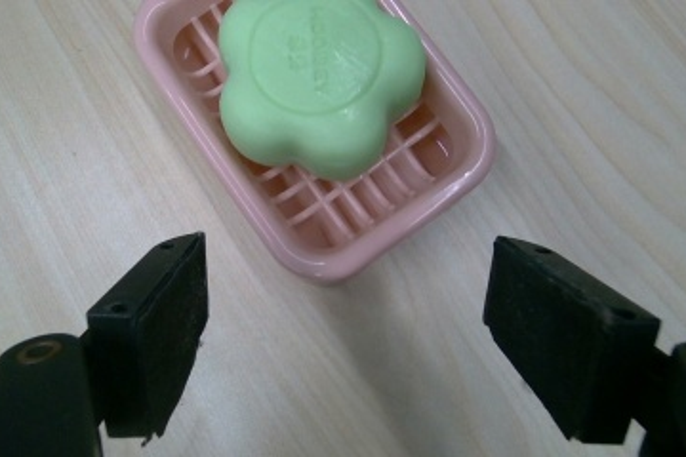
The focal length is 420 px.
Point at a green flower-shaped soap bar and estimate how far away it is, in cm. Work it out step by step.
Location: (324, 59)
Edge pixels: (223, 90), (420, 90)
Apparent size = 420 - 223 = 197 px
Physical size ≈ 5.9 cm
Depth = focal length × physical size / apparent size = 420 × 5.9 / 197 = 12.6 cm
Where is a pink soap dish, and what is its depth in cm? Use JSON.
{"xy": [328, 223], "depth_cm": 14.9}
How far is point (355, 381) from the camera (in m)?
0.157
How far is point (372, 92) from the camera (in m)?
0.118
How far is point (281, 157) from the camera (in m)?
0.128
